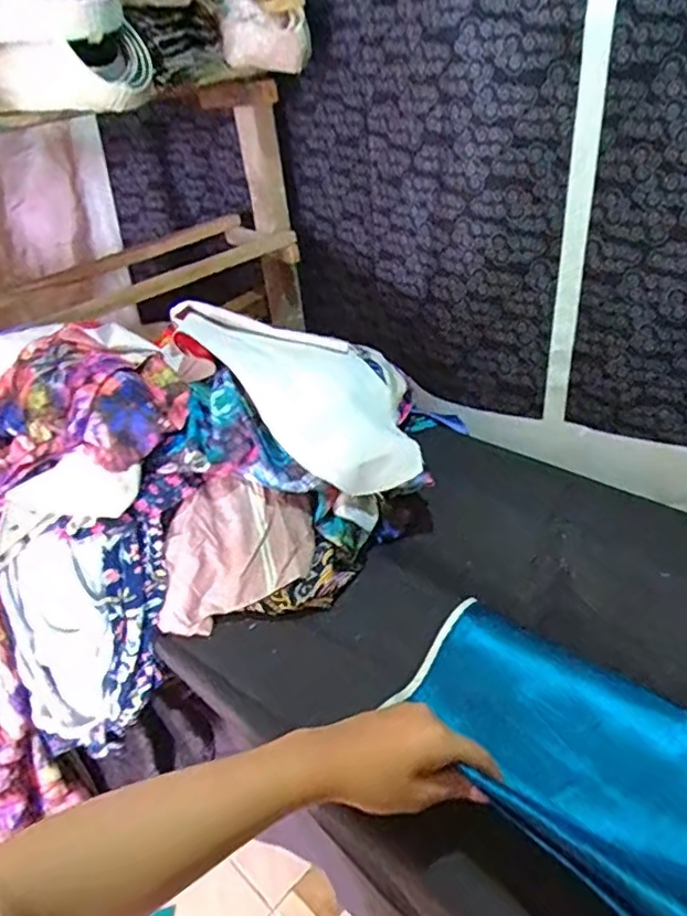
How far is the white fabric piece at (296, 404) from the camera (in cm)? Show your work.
Edges: (190, 300), (383, 492)
Real span: about 31.0 cm
Span in the image = sqrt((383 - 190)^2 + (492 - 300)^2) = 272 px
Focal length: about 620 px
Distance from the camera = focal length * real span / span in the image = 620 * 31.0 / 272 = 70.7 cm
